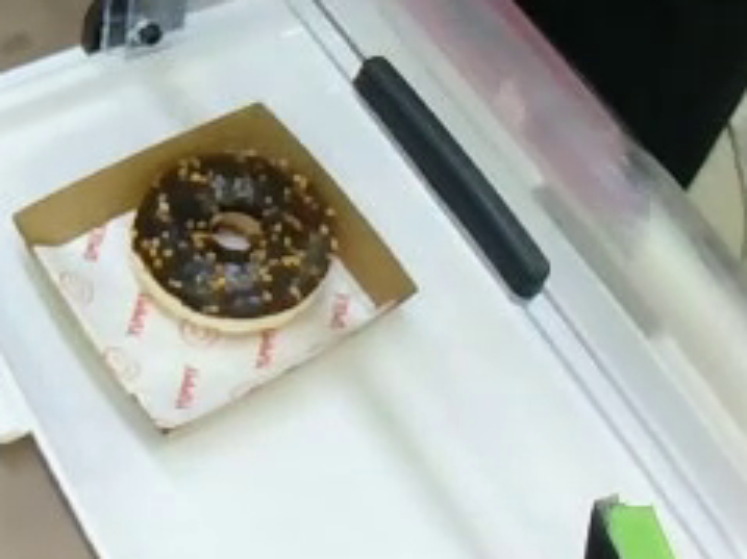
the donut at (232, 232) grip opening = 9 centimetres.
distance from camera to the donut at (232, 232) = 52 centimetres.
